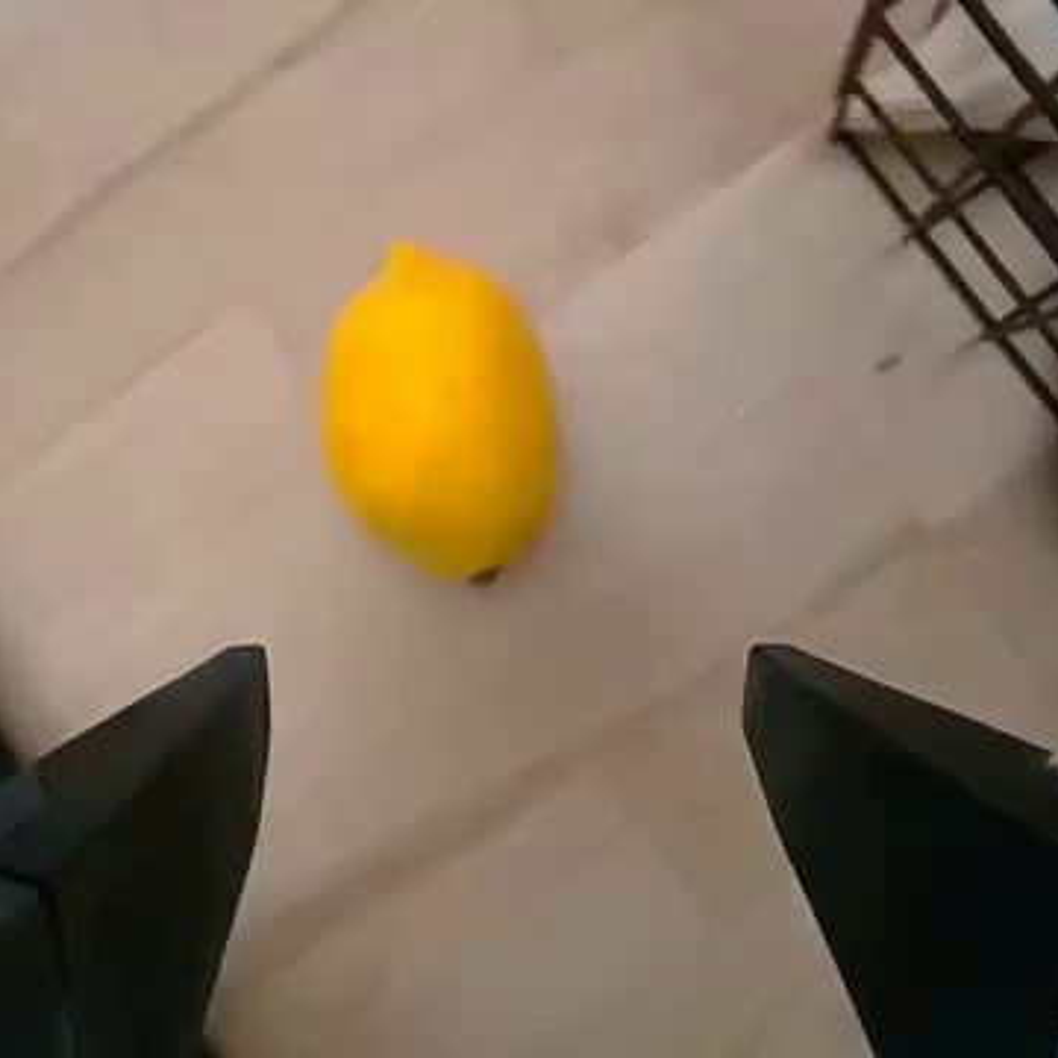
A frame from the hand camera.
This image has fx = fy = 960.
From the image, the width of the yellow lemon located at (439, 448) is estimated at 0.05 metres.
